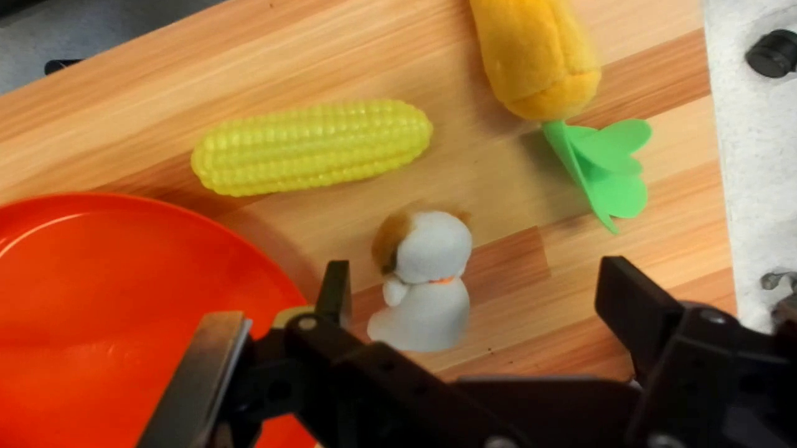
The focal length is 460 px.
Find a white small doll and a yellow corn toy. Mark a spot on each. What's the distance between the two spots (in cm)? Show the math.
White small doll: at (421, 247), depth ~ 18.4 cm
Yellow corn toy: at (333, 144), depth ~ 17.0 cm
Difference in the image plane ~ 5.2 cm
Depth difference = 18.4 - 17.0 = 1.4 cm
Distance = sqrt(difference in the image plane**2 + depth difference**2) = sqrt(5.2**2 + 1.4**2) = 5.4 cm
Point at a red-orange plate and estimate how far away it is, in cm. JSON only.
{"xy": [120, 265], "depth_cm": 20.6}
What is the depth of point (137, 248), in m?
0.203
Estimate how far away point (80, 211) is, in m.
0.195
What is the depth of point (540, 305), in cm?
23.0
